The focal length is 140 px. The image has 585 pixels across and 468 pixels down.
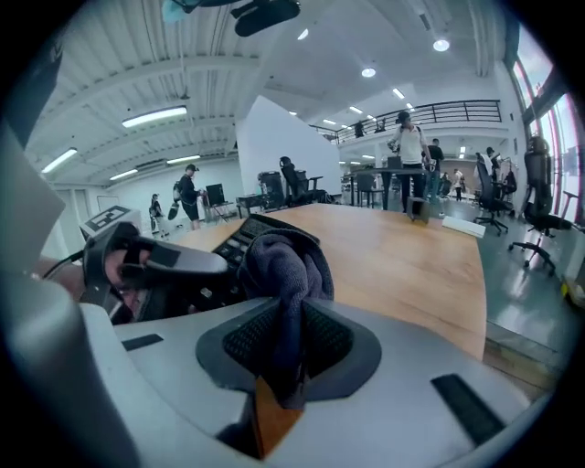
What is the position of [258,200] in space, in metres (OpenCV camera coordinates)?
(-0.457, -0.405, 1.775)

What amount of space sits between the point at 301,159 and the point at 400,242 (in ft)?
13.499

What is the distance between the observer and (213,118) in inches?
95.80

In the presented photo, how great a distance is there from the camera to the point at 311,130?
13.149 feet

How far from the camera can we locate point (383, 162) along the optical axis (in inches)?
189.74

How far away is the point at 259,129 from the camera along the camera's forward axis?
9.496ft

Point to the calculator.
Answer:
(242, 232)

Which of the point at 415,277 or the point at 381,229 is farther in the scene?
the point at 381,229

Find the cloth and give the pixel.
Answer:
(285, 273)

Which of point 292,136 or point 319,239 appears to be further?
point 292,136

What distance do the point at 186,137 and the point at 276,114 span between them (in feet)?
8.860

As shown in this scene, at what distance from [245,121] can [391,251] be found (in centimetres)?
377.9

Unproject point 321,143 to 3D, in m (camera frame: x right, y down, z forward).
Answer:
(1.006, -3.109, 4.335)

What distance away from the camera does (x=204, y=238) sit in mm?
554

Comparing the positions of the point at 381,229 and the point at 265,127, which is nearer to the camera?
the point at 381,229

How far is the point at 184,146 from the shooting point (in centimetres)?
342.1

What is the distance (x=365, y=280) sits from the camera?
22.0cm

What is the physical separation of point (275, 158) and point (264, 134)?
0.668 m

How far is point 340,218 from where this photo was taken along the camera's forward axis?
631 mm
